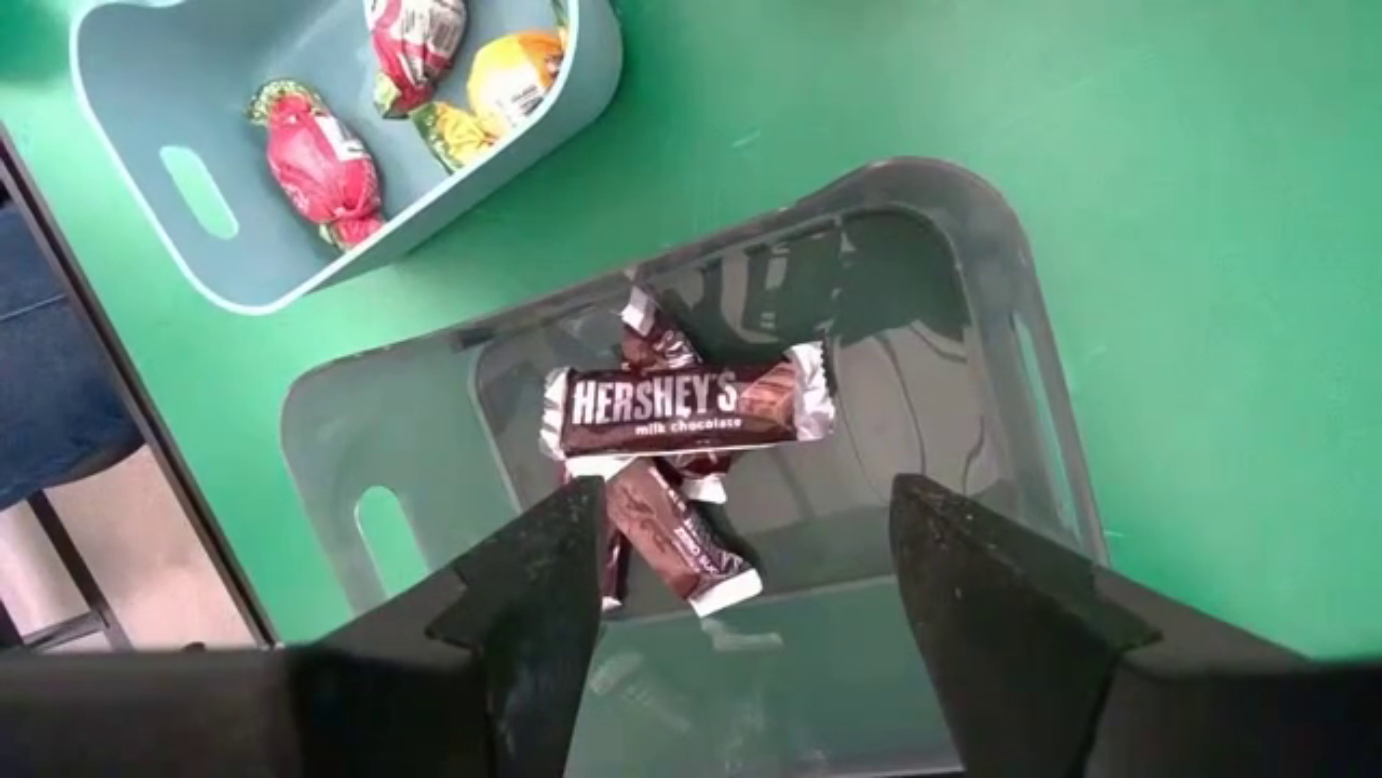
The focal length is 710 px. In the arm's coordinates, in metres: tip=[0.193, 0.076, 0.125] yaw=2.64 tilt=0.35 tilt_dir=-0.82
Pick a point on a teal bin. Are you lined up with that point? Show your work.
Teal bin: at (774, 688)
Where the gripper would land: (852, 352)
Error right in the picture ≈ -0.020 m
Error up in the picture ≈ -0.127 m
Picture right, in the arm's axes = (cos(yaw), sin(yaw)) = (cos(2.64), sin(2.64)) = (-0.877, 0.481)
Picture up, in the arm's axes = (-sin(yaw), cos(yaw)) = (-0.481, -0.877)
Move = error right × picture right + error up × picture up = -0.020 × (-0.877, 0.481) + (-0.127) × (-0.481, -0.877) = (0.079, 0.102) m
New position = tip + move = (0.193, 0.076) + (0.079, 0.102) = (0.272, 0.178) m
Distance to move = √(0.079² + 0.102²) = 0.129 m
Lined up (within 0.02 m)? 0.129 ≥ 0.02, so no
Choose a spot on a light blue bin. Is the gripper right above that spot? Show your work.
Light blue bin: at (175, 61)
Where the gripper would land: (852, 352)
Error right in the picture ≈ -0.216 m
Error up in the picture ≈ 0.092 m
Picture right, in the arm's axes = (cos(yaw), sin(yaw)) = (cos(2.64), sin(2.64)) = (-0.877, 0.481)
Picture up, in the arm's axes = (-sin(yaw), cos(yaw)) = (-0.481, -0.877)
Move = error right × picture right + error up × picture up = -0.216 × (-0.877, 0.481) + 0.092 × (-0.481, -0.877) = (0.145, -0.185) m
New position = tip + move = (0.193, 0.076) + (0.145, -0.185) = (0.338, -0.109) m
Distance to move = √(0.145² + (-0.185)²) = 0.235 m
Lined up (within 0.02 m)? 0.235 ≥ 0.02, so no
